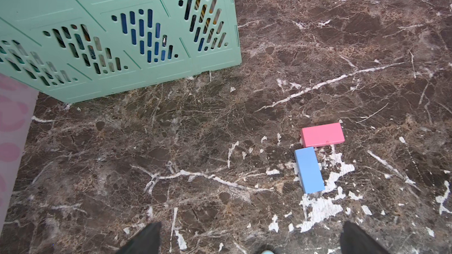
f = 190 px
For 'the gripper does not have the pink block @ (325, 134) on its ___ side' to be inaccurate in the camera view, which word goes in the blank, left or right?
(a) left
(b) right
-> b
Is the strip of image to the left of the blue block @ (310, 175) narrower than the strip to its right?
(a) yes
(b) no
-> b
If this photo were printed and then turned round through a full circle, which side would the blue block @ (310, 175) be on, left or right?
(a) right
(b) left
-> a
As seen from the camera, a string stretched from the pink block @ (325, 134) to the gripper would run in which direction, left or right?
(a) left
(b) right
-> a
